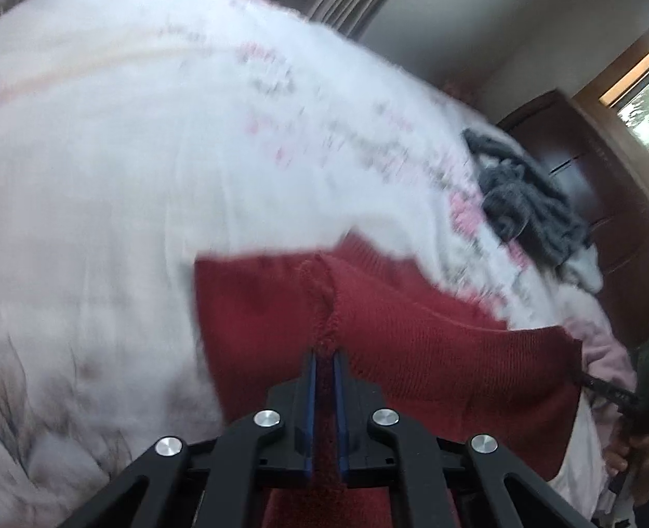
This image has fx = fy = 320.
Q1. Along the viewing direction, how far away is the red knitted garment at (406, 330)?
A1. approx. 0.159m

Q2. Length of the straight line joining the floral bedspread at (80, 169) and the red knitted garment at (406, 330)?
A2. approx. 0.325m

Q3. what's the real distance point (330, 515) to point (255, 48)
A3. approx. 0.810m

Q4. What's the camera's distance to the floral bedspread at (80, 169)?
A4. approx. 0.240m

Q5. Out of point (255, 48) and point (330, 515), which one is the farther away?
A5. point (255, 48)

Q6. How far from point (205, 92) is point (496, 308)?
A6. approx. 0.616m

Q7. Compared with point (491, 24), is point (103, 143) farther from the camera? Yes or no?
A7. no

